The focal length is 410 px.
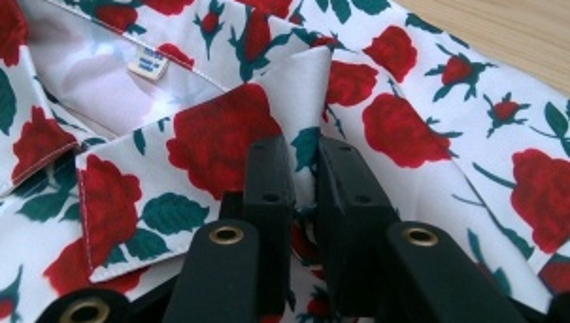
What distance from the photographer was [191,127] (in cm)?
9.5

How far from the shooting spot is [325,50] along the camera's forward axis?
0.105m

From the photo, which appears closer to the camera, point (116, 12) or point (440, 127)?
point (116, 12)

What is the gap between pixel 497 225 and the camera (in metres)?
0.108

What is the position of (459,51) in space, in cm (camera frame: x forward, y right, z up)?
(18.6, 7.8, 4.9)

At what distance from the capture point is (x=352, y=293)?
0.261 feet

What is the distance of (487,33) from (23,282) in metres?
0.252

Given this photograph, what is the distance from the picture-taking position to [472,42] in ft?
0.752

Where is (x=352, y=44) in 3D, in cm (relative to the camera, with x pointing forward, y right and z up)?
(18.6, 3.0, 5.3)

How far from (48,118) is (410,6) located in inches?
8.01

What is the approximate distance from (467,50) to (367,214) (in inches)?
5.68

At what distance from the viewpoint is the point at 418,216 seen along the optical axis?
4.51 inches

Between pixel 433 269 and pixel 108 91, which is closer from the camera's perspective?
pixel 433 269

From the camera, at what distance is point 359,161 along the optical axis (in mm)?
92

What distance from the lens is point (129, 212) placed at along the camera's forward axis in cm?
10.8

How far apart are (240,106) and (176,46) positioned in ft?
0.179

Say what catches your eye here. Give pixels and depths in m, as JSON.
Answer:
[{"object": "collar", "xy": [14, 142], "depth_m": 0.136}]

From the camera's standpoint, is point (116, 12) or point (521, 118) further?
point (521, 118)
